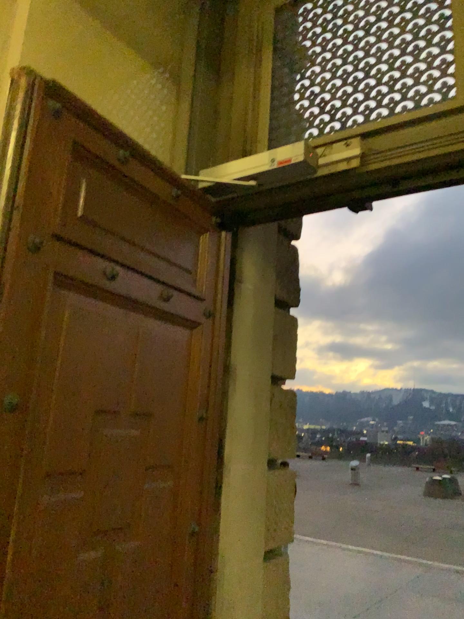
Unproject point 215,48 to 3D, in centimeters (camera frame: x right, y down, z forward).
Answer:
(-10, -158, 318)

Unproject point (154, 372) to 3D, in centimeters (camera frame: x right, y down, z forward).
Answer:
(-34, 31, 227)

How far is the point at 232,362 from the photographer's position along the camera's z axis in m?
2.82

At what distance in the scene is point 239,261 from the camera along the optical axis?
2963 mm

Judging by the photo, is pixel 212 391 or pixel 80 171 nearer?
pixel 80 171

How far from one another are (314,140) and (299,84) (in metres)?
0.56

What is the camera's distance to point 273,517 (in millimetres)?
3098

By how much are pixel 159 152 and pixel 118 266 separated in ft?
4.29

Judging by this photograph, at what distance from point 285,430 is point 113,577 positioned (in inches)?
61.4

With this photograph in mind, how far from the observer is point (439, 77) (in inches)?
96.6

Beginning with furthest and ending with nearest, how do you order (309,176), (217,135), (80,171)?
(217,135)
(309,176)
(80,171)

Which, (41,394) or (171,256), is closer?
(41,394)

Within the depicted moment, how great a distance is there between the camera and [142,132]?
9.88 feet

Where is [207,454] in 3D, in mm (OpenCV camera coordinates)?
(-116, 759, 2572)

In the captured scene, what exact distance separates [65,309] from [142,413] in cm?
61

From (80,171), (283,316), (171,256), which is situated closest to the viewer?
(80,171)

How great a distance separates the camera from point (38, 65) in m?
2.42

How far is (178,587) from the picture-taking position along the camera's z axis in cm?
232

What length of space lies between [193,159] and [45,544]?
2190 millimetres

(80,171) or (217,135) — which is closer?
(80,171)

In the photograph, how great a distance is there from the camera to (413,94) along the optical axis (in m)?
2.52

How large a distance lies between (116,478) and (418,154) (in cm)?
188

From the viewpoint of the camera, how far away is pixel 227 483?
2686 mm
